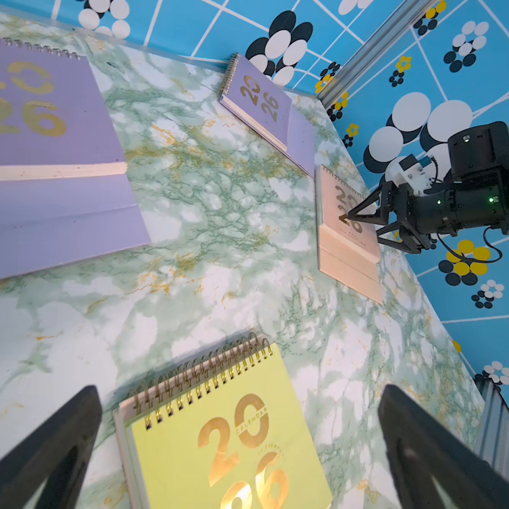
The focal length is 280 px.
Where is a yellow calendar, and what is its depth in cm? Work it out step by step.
Pixel: (216, 444)
Opposite edges: (127, 478), (303, 416)
Apparent span = √((303 − 127)² + (478 − 416)²) = 187 px
True span ≈ 15.7 cm
Depth = focal length × true span ÷ apparent span = 280 × 15.7 ÷ 187 = 23.5 cm
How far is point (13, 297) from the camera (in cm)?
20.5
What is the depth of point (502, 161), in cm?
35.7
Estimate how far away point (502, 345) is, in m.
0.603
